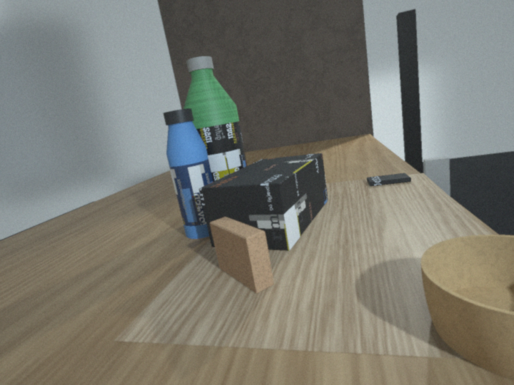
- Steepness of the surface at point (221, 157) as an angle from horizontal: 90°
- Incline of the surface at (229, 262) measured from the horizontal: 90°
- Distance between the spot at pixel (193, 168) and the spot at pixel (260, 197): 9.4 cm
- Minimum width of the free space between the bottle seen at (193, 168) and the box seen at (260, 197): 1.6 cm
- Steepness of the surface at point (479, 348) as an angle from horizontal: 80°
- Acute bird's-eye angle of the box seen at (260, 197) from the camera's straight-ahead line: 28°
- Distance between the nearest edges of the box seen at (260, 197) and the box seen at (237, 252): 2.4 cm
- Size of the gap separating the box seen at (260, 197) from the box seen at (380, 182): 7.3 cm
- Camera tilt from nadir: 76°
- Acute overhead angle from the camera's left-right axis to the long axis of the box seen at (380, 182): 12°
